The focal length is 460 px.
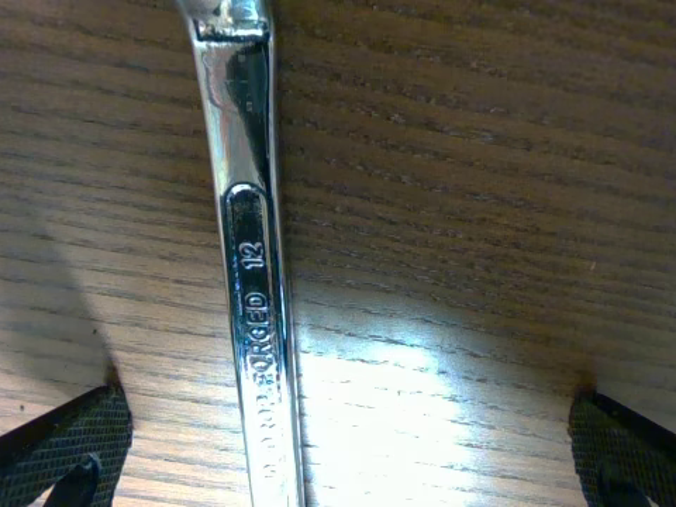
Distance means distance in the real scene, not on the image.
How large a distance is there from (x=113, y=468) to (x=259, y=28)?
87 millimetres

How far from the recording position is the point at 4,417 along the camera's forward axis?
10.0cm

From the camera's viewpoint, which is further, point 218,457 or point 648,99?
point 218,457

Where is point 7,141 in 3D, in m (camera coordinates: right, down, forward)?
(-0.053, -0.018, 0.075)

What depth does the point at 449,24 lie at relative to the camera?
0.07 m

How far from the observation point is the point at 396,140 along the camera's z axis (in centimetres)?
7.2

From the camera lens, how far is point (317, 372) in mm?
92

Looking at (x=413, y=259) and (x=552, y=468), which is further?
(x=552, y=468)

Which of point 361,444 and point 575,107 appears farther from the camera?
point 361,444

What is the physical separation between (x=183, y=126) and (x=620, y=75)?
0.221ft

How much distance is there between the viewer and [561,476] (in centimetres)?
10.2

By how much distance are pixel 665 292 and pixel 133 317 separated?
3.93 inches

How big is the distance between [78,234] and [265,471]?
60 millimetres

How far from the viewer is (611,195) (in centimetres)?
7.5

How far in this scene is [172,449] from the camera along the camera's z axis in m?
0.10

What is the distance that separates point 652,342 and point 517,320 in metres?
0.03

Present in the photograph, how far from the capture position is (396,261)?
0.08 metres

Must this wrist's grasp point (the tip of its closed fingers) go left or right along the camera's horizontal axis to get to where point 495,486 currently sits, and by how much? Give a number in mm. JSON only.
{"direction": "right", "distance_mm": 34}

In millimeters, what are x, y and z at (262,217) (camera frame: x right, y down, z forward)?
(-12, -6, 74)

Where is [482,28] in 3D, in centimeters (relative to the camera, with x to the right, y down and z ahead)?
(2.1, -3.3, 6.5)

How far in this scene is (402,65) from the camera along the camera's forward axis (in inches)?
2.67

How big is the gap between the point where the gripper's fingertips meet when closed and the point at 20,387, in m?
0.07

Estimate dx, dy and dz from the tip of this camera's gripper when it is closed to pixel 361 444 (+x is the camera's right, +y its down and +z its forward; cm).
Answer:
(0.3, 0.8, 0.4)
